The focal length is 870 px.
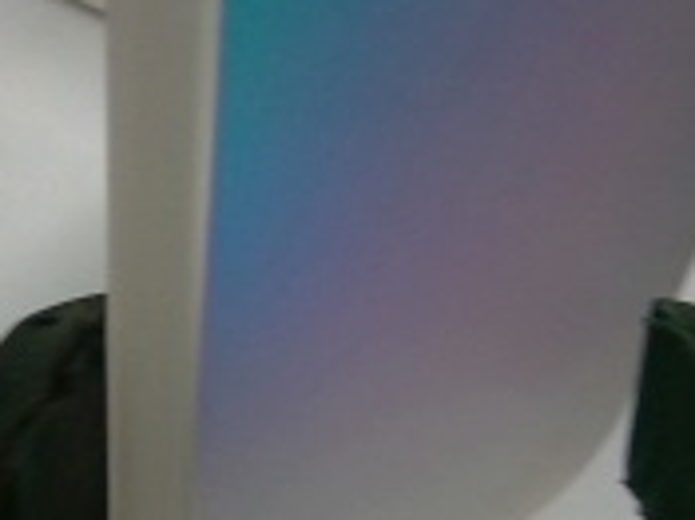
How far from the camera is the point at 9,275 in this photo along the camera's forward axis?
0.815 feet

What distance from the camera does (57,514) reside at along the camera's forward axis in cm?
7.5

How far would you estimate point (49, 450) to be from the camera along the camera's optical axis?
74mm

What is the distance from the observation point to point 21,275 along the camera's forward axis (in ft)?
0.818

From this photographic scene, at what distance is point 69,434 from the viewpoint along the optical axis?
0.079m

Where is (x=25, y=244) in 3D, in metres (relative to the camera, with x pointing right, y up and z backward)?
(-0.098, 0.005, -0.258)

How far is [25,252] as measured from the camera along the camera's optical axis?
257 millimetres

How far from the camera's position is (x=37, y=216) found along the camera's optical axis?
0.879ft

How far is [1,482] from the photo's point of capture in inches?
2.62

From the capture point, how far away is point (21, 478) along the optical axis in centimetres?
6.8
